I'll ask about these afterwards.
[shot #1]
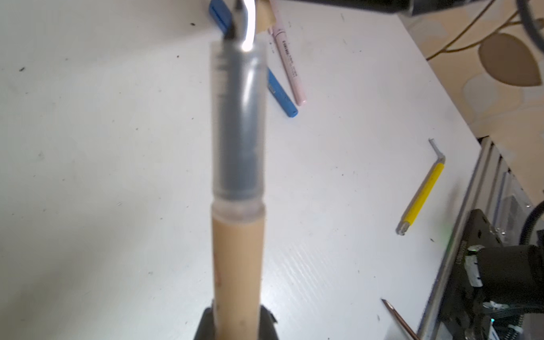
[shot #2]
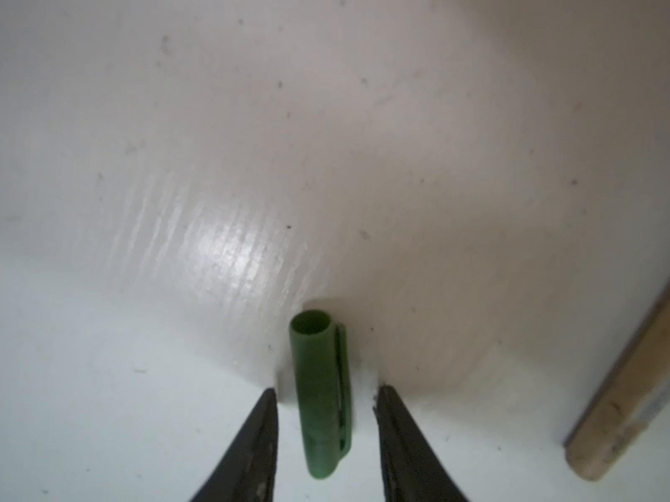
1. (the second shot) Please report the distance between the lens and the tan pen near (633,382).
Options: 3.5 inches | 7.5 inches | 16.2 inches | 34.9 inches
3.5 inches
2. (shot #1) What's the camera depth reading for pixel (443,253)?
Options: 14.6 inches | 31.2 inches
14.6 inches
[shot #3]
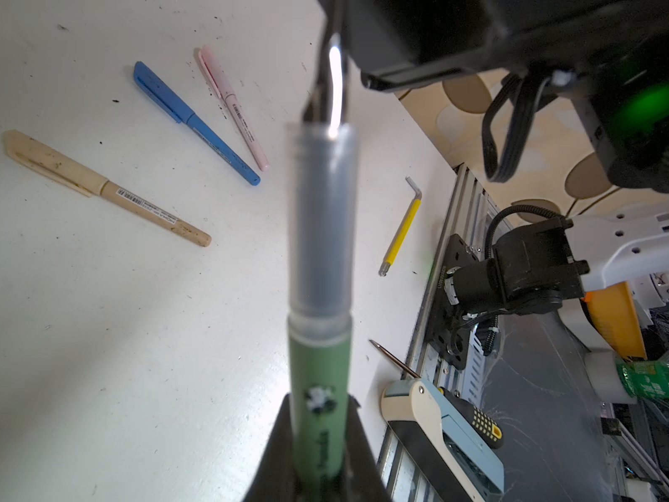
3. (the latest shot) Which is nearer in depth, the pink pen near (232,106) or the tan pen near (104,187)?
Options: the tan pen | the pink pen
the tan pen
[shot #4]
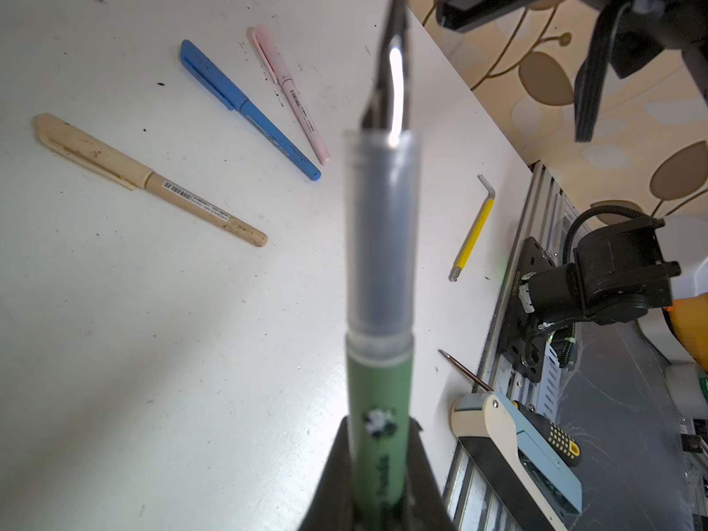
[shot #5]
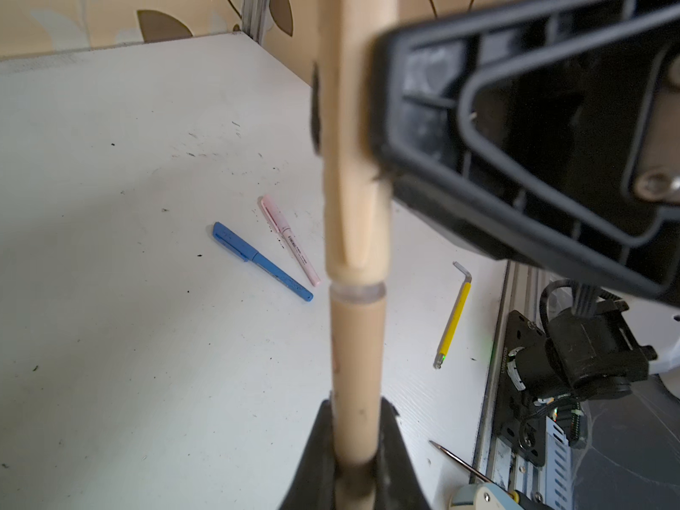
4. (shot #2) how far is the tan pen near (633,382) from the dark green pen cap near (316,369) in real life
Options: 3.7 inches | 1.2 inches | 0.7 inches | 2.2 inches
3.7 inches
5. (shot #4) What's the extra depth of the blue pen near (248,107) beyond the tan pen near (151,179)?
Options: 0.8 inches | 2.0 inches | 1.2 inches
2.0 inches
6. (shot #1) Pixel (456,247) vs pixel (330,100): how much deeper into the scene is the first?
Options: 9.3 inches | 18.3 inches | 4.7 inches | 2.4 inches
2.4 inches
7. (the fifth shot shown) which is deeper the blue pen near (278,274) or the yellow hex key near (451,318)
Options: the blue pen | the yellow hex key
the yellow hex key
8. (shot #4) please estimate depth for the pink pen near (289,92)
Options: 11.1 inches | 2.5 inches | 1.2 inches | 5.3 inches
11.1 inches
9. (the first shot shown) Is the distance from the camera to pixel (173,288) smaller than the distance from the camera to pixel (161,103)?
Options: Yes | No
Yes
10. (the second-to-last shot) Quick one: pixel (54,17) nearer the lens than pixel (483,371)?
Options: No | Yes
Yes
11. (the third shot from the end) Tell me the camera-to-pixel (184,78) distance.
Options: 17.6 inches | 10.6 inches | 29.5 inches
10.6 inches
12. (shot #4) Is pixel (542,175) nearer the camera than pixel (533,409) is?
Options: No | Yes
No
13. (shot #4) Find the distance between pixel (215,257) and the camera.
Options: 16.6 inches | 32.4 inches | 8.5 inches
8.5 inches
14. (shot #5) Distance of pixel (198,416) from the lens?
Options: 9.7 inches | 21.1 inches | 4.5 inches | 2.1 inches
9.7 inches
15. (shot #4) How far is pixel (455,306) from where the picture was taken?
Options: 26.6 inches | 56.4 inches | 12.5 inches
12.5 inches
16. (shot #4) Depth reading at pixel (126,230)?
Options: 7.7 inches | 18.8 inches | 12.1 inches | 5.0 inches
7.7 inches
